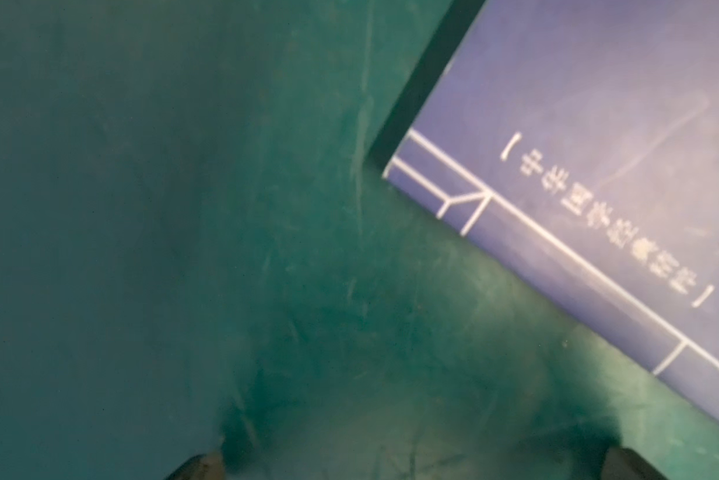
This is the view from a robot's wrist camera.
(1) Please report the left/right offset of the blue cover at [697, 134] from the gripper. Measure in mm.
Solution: right by 52 mm
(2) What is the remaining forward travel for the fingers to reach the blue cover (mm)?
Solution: 9 mm
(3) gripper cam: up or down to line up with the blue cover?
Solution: up
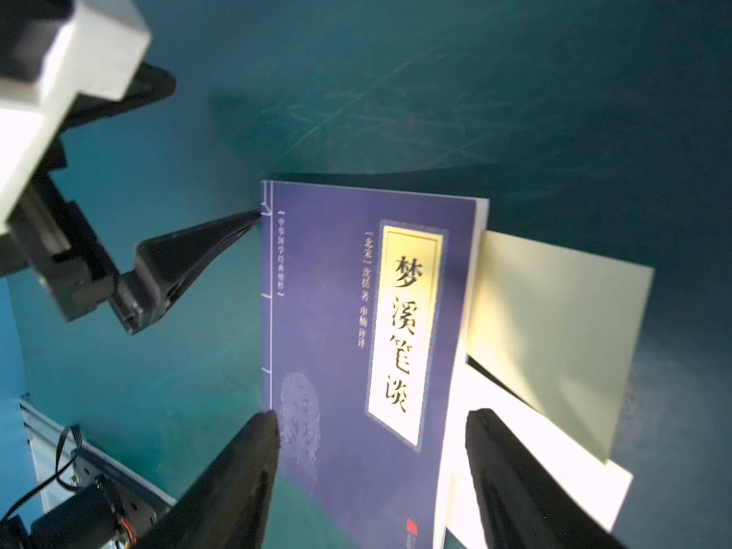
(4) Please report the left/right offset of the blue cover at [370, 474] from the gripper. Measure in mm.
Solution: right by 3 mm
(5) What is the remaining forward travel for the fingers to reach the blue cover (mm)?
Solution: 43 mm
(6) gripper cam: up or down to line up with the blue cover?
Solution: down
